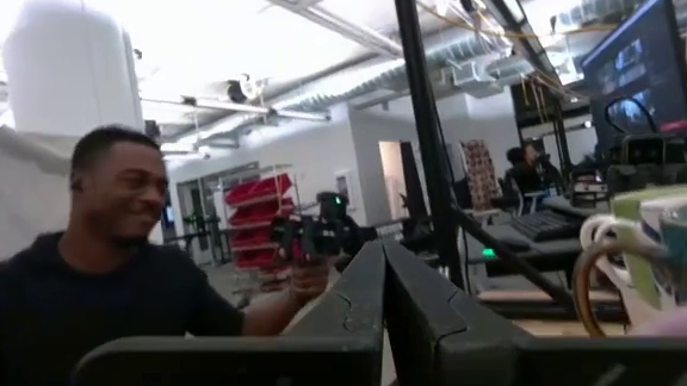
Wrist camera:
the spot at <533, 223> compared to the person at <112, 284>, nearer ... the person at <112, 284>
the spot at <463, 78> depth value ... 5.2 meters
which nearer the spot at <481, 147> or the spot at <33, 55> ... the spot at <33, 55>
